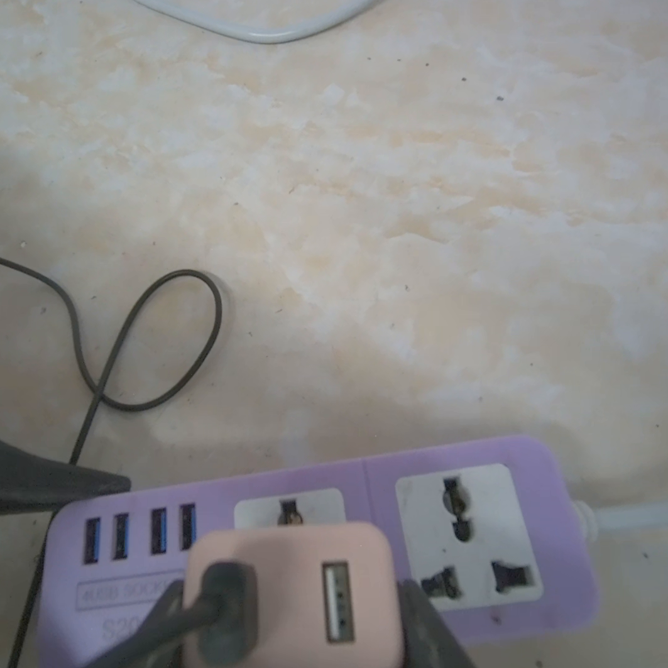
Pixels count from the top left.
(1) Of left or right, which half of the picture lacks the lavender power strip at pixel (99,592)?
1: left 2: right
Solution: 2
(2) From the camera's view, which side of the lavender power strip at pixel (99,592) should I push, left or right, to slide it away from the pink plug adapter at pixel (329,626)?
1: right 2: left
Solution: 1
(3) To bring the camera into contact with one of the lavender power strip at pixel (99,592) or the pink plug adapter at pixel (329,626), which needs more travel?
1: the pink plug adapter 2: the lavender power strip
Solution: 2
